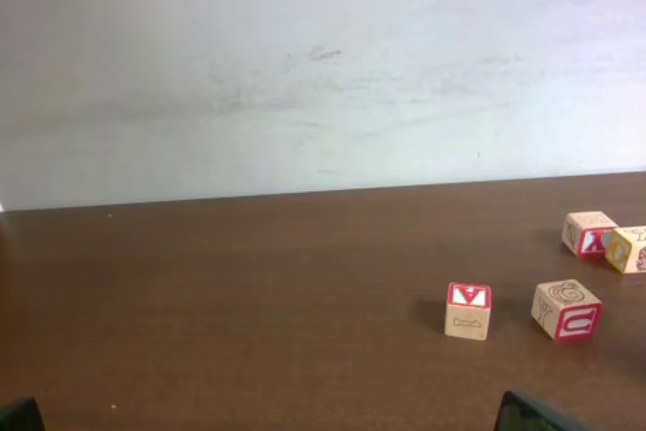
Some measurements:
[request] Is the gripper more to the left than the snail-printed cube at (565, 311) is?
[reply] yes
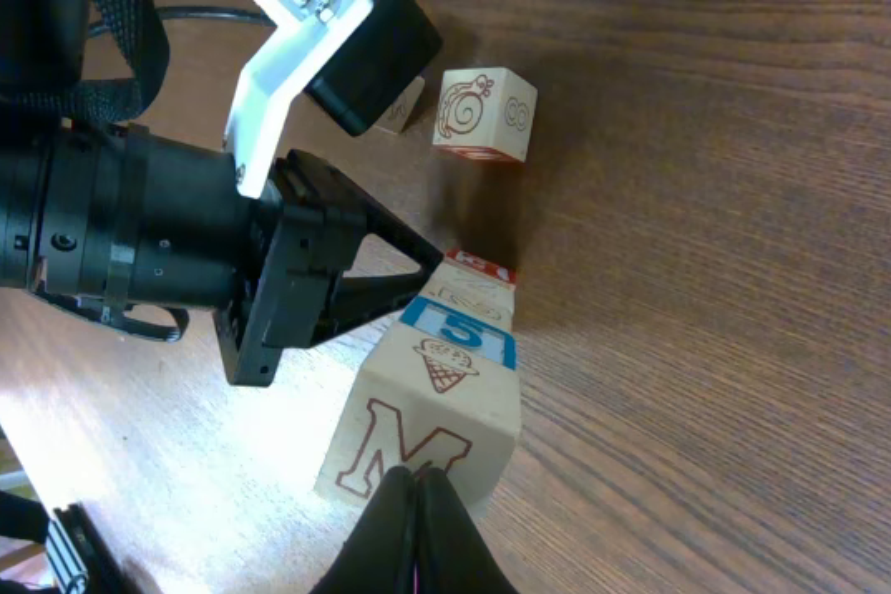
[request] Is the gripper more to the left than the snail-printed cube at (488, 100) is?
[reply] yes
